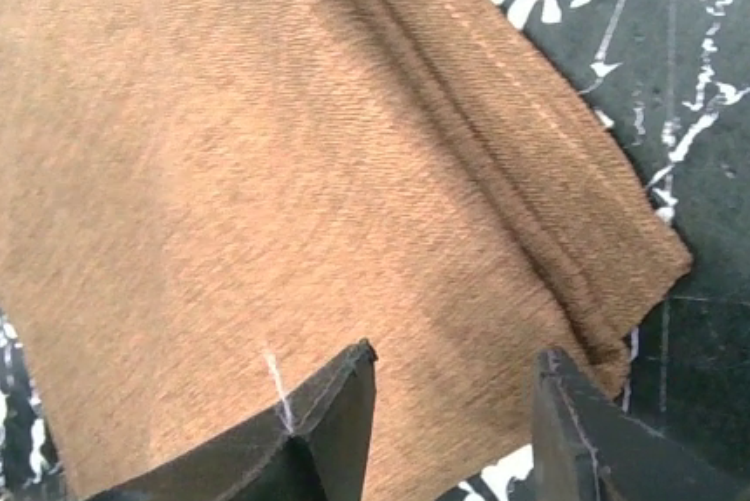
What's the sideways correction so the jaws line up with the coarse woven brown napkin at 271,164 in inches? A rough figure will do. Centering the tool tip on the coarse woven brown napkin calls for a sideways translation of 2 inches left.
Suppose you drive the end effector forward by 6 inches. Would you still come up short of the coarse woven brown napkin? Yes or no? No
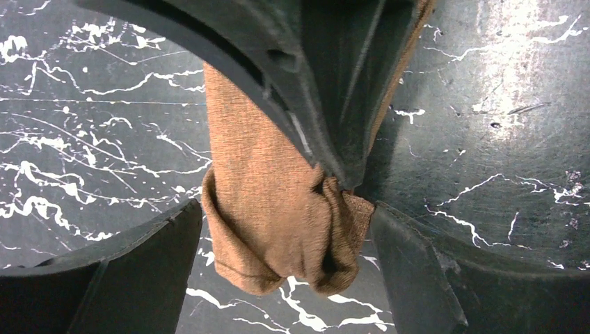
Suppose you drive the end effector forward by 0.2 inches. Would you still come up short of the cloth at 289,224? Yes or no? Yes
